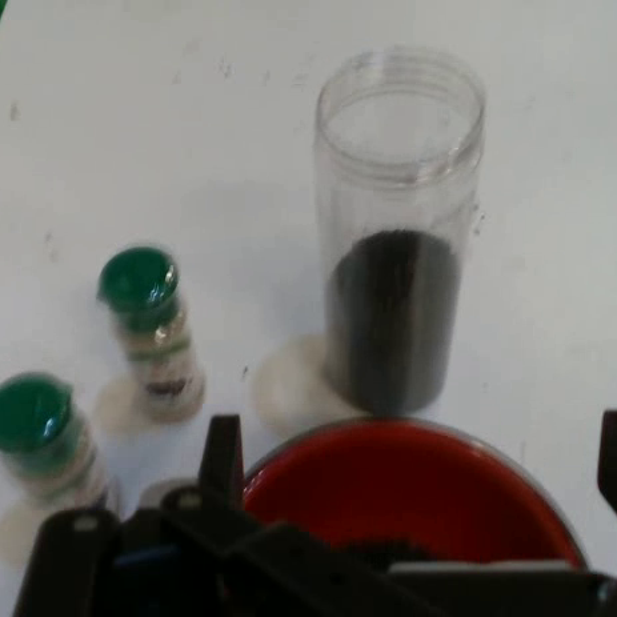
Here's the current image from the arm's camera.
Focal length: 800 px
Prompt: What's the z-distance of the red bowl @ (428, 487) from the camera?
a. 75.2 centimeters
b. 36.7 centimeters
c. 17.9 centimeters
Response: b. 36.7 centimeters

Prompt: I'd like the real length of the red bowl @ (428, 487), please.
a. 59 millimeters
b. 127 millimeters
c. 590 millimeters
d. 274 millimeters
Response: b. 127 millimeters

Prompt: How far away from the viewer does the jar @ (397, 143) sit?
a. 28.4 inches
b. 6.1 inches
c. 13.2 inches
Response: c. 13.2 inches

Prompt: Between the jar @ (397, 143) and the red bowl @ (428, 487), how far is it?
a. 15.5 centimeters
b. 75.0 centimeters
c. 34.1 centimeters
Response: a. 15.5 centimeters

